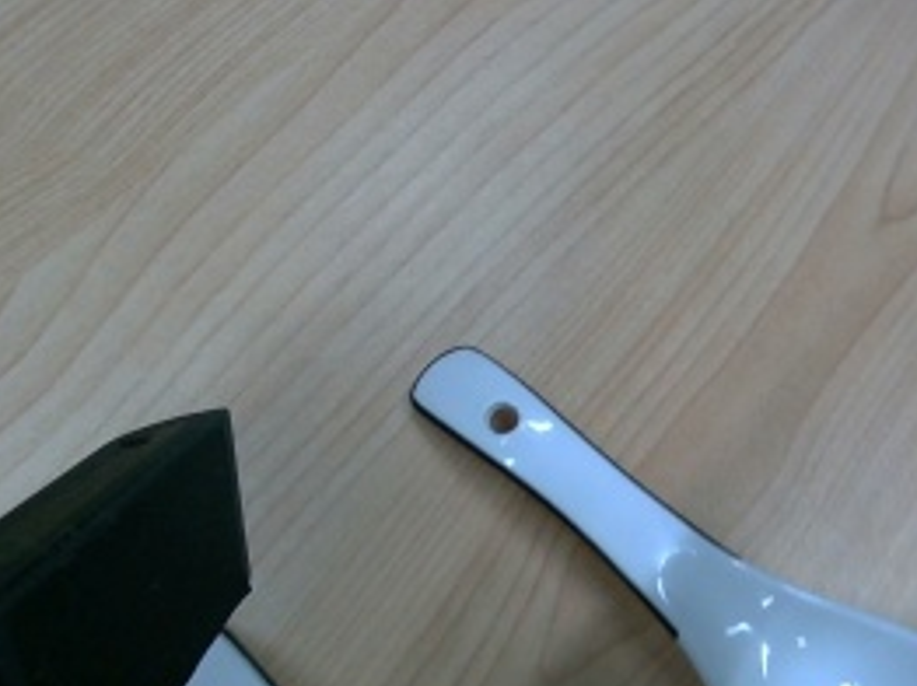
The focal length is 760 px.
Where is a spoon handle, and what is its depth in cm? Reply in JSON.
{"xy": [474, 397], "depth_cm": 14.6}
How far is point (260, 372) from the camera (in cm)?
15.0
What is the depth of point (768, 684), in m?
0.130
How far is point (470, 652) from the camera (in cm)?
13.7
